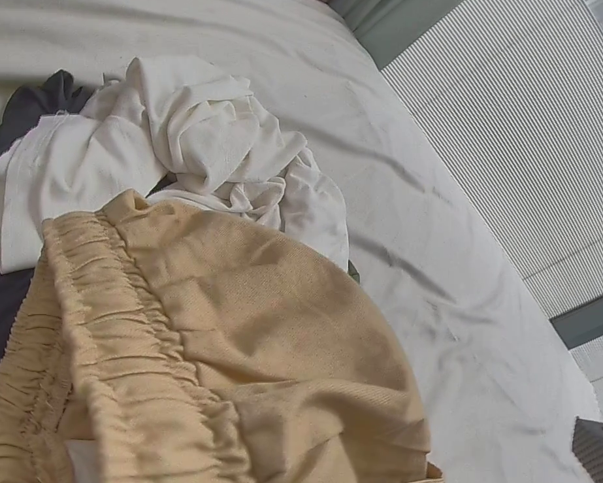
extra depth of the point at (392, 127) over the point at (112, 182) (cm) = 58
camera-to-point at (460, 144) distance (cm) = 108
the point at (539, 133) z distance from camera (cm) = 94
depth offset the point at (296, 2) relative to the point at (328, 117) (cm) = 18
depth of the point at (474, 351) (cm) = 50
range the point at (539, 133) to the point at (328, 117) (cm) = 86
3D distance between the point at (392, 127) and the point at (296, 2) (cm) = 39
